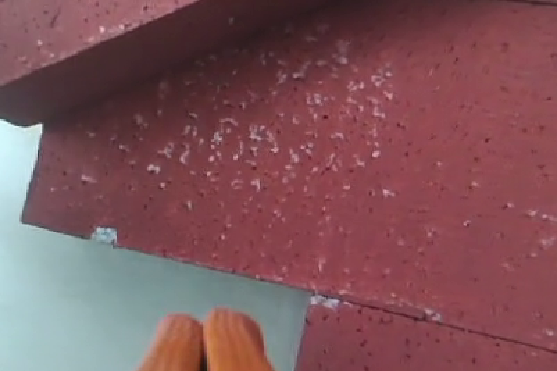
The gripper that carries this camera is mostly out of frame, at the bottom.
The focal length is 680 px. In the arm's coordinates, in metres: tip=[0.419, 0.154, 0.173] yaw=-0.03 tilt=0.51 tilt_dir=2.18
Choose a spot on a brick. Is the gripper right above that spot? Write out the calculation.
Brick: at (407, 152)
Going straight down, the gripper lands at: (321, 285)
Error right in the picture ~ 0.030 m
Error up in the picture ~ 0.051 m
Picture right, in the arm's axes = (cos(yaw), sin(yaw)) = (cos(-0.03), sin(-0.03)) = (1.000, -0.030)
Picture up, in the arm's axes = (-sin(yaw), cos(yaw)) = (0.030, 1.000)
Move = error right * picture right + error up * picture up = 0.030 * (1.000, -0.030) + 0.051 * (0.030, 1.000) = (0.032, 0.050) m
New position = tip + move = (0.419, 0.154) + (0.032, 0.050) = (0.451, 0.204) m
Distance to move = sqrt(0.032**2 + 0.050**2) = 0.059 m
Lined up (within 0.02 m)? 0.059 >= 0.02, so no
